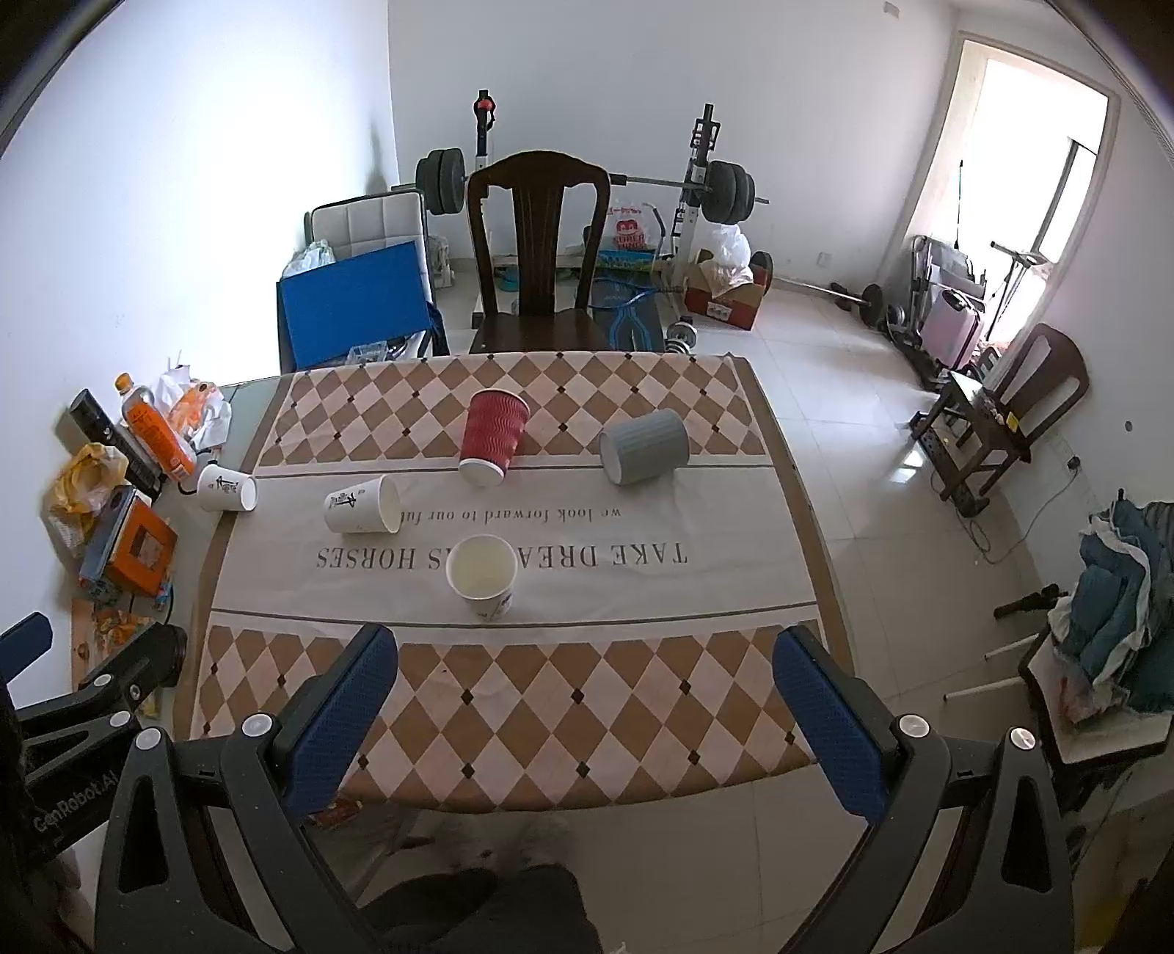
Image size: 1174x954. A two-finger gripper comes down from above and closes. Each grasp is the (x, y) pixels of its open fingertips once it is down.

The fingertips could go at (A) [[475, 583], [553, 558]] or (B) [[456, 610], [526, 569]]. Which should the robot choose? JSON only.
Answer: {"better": "B", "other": "slips"}

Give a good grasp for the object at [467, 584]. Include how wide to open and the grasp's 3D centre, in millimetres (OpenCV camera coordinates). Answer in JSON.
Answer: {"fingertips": [[447, 592], [524, 568]], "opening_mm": 90, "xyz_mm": [-106, 88, 483]}

